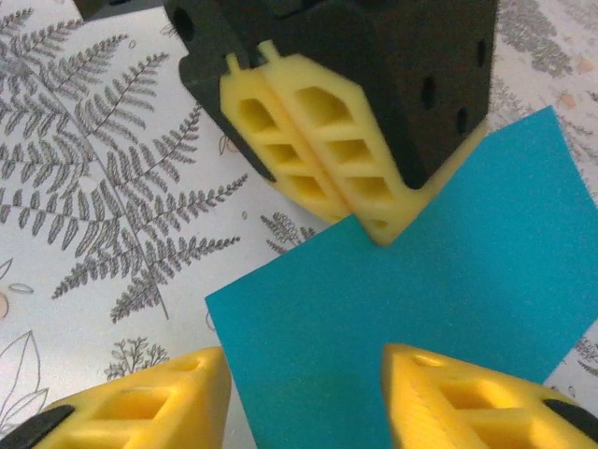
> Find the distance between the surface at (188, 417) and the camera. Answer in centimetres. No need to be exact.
Approx. 6 cm.
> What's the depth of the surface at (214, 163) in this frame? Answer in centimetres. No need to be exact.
Approx. 15 cm.
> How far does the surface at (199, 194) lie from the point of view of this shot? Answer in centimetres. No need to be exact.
Approx. 14 cm.
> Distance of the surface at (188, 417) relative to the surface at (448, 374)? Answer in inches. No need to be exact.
Approx. 2 in.
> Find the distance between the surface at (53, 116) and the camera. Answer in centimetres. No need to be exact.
Approx. 14 cm.
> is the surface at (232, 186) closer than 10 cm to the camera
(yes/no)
No.
